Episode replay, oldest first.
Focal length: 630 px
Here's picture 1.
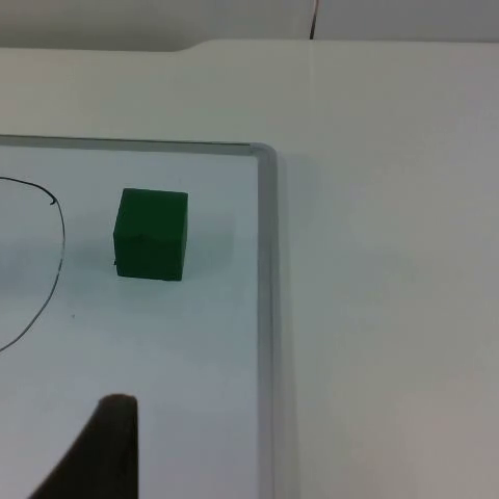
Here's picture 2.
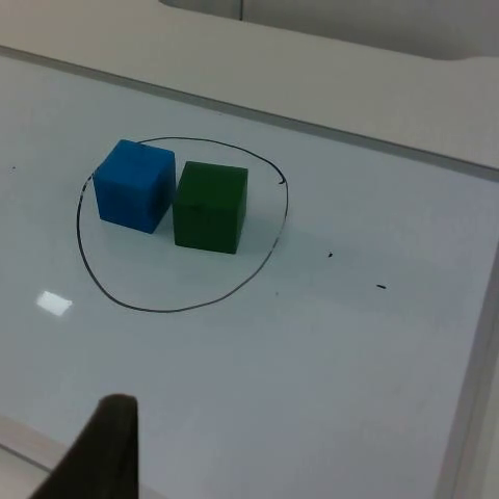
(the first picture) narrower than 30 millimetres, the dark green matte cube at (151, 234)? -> no
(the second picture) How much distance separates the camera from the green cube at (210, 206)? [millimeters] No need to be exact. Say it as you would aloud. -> four hundred sixty-eight millimetres
